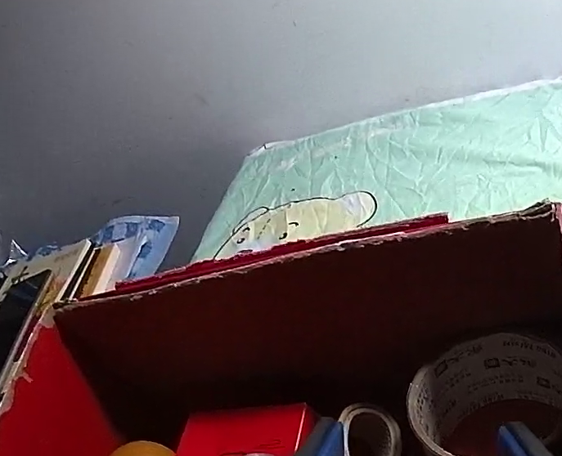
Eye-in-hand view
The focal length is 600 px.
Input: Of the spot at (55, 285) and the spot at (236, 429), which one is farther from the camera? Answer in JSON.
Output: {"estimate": "spot at (55, 285)"}
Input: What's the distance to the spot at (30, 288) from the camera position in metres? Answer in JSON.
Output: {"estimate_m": 0.622}
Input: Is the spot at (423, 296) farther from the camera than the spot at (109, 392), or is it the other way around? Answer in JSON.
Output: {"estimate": "spot at (109, 392)"}
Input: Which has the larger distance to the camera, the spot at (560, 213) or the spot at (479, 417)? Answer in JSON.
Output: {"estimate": "spot at (479, 417)"}
